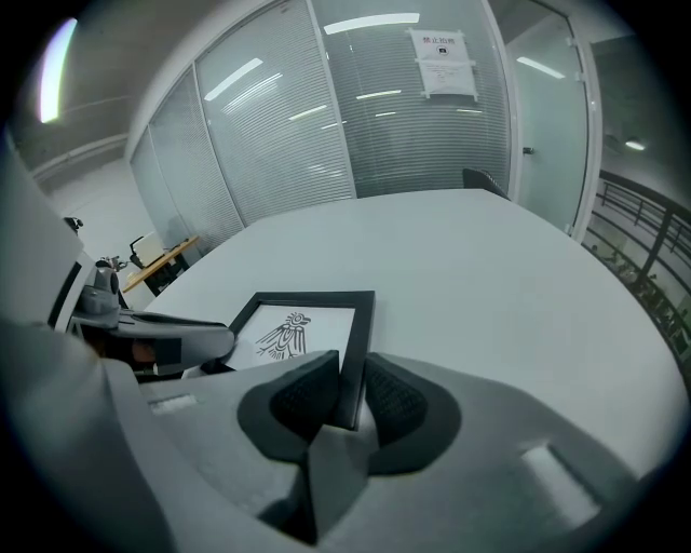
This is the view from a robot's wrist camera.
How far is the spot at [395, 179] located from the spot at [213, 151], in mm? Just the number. 1569
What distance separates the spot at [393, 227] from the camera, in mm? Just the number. 328
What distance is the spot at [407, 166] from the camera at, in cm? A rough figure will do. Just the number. 93
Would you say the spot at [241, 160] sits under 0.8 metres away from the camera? Nope.
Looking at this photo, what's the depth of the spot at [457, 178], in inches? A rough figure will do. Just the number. 35
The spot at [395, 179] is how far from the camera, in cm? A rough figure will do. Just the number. 100
